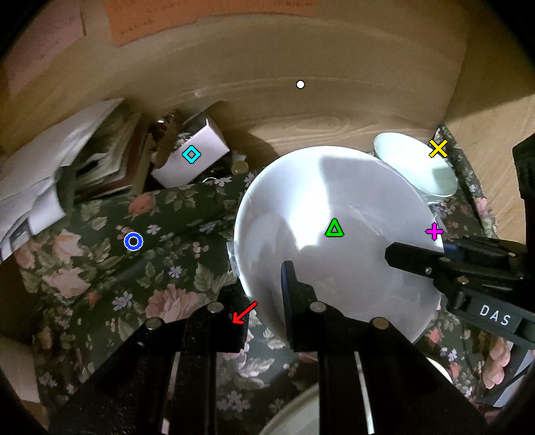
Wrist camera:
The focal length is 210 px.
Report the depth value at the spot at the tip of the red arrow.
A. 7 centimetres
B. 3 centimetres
A. 7 centimetres
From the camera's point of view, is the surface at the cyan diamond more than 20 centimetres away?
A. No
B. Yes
A. No
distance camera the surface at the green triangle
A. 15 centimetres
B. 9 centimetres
A. 15 centimetres
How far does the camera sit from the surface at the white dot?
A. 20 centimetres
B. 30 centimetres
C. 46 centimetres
A. 20 centimetres
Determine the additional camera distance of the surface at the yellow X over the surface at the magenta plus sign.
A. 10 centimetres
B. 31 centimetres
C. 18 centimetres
C. 18 centimetres
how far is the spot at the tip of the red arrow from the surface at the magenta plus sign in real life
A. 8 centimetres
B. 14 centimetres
B. 14 centimetres
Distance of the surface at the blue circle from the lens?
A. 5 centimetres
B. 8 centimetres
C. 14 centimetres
C. 14 centimetres
